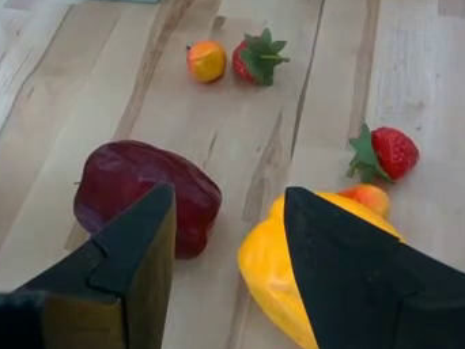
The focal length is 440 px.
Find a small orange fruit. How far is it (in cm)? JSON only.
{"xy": [205, 59], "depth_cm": 32.7}
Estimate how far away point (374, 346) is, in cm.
6.5
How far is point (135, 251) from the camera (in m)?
0.070
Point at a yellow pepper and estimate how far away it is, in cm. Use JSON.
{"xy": [263, 253], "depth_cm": 20.9}
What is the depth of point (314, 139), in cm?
30.2
